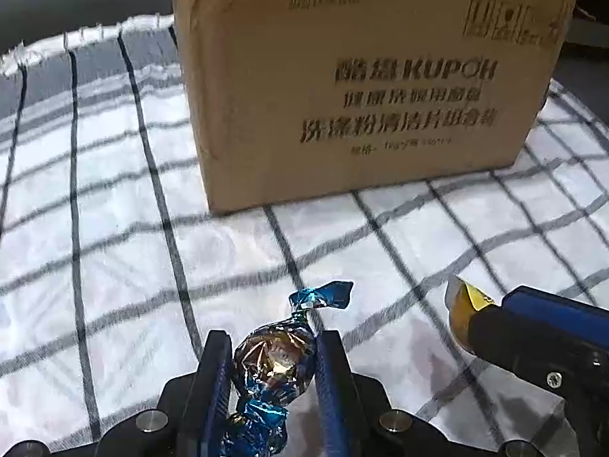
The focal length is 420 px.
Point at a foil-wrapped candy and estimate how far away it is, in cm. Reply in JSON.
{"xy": [275, 356], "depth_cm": 11.1}
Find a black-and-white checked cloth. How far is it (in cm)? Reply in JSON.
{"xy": [56, 270], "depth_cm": 22.1}
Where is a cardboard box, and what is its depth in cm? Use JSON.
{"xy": [346, 52], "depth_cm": 18.0}
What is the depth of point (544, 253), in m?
0.232
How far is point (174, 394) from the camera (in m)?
0.092
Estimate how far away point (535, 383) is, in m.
0.095
